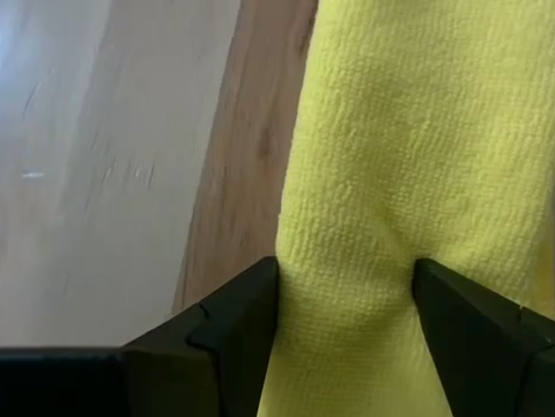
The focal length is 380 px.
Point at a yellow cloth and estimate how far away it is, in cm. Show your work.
Pixel: (439, 75)
Edge pixels: (284, 193), (549, 221)
Span in pixels = √((549 − 284)² + (221 − 193)²) = 266 px
Real span ≈ 7.0 cm
Depth = focal length × real span ÷ span in pixels = 380 × 7.0 ÷ 266 = 10.0 cm
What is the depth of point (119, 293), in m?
0.109
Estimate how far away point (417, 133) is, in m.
0.103
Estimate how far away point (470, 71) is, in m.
0.103
